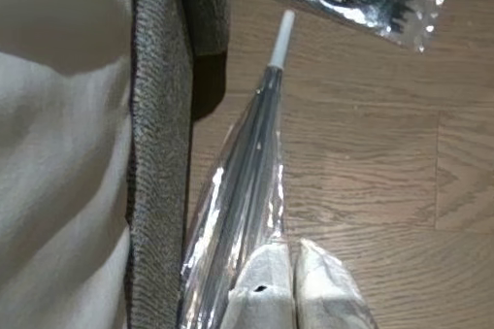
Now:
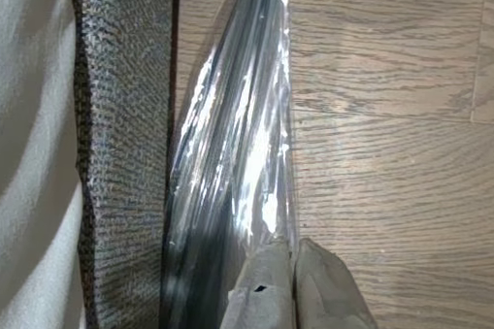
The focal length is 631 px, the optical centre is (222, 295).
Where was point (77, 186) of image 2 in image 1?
[125, 229]
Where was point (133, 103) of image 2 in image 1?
[162, 187]
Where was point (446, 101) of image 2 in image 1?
[414, 212]
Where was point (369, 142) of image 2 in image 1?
[351, 245]
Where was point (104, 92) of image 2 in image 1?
[145, 169]
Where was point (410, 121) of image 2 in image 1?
[384, 229]
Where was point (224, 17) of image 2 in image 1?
[229, 147]
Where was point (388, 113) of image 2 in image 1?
[366, 222]
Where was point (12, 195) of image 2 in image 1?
[94, 205]
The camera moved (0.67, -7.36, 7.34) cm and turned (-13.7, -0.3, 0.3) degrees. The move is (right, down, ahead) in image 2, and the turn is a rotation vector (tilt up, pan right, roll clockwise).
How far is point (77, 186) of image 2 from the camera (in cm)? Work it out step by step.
Match in image 1: (125, 229)
Lens distortion: small
Corrected for the turn = (125, 229) rotated by (13.7, 0.3, -0.3) degrees = (122, 70)
Shift in y = 70 − 186 = -116 px
Pixels from centre = 70 − 295 = -225 px
Depth = (focal length × move down − pixels from centre × move ahead) / shift = (631 × (-7.36) − (-225) × 7.34) / (-116) = (-4644.16 − (-1651.5)) / (-116) = -2992.66 / (-116) = 25.8 cm
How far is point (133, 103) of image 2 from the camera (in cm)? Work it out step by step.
Match in image 1: (162, 187)
Lens distortion: small
Corrected for the turn = (162, 187) rotated by (13.7, 0.3, -0.3) degrees = (160, 22)
Shift in y = 22 − 103 = -81 px
Pixels from centre = 22 − 295 = -273 px
Depth = (focal length × move down − pixels from centre × move ahead) / shift = (631 × (-7.36) − (-273) × 7.34) / (-81) = (-4644.16 − (-2003.82)) / (-81) = -2640.34 / (-81) = 32.6 cm
